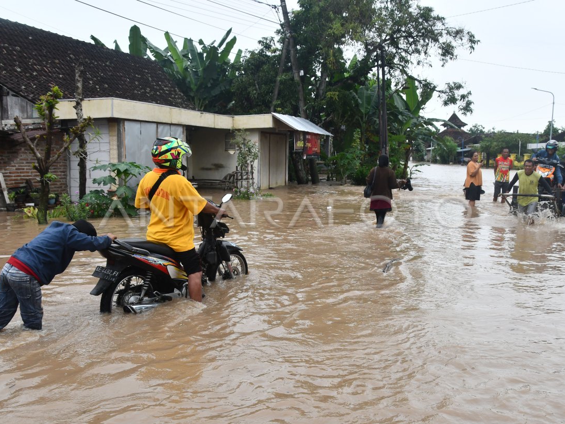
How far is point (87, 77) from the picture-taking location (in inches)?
703

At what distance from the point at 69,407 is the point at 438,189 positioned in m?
21.1

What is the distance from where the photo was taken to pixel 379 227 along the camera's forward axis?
10.7 meters

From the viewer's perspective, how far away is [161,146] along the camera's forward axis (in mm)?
4740

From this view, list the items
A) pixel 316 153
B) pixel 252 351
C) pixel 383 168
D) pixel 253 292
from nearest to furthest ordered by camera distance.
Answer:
1. pixel 252 351
2. pixel 253 292
3. pixel 383 168
4. pixel 316 153

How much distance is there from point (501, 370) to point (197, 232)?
695 centimetres

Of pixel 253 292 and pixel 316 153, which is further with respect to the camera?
pixel 316 153

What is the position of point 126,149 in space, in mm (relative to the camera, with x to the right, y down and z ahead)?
(-4150, -1655, 13410)

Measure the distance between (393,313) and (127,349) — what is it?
2.64 m

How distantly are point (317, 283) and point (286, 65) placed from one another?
19.2 m

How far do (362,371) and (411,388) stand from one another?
41 cm

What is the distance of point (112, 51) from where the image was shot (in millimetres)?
20955

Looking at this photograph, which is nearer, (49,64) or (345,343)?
(345,343)

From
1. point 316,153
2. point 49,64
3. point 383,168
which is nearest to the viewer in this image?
point 383,168

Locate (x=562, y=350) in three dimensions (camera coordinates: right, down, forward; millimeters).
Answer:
(2385, 1179, 4294)

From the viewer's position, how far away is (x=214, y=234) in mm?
5656

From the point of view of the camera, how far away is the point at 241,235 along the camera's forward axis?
9801 mm

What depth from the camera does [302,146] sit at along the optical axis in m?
20.8

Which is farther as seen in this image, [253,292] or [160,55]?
[160,55]

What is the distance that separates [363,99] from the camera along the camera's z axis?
2320 centimetres

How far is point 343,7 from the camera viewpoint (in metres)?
21.2

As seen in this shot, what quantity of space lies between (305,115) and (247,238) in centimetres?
1507

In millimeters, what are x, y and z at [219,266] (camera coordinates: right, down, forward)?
(-765, 659, 6097)
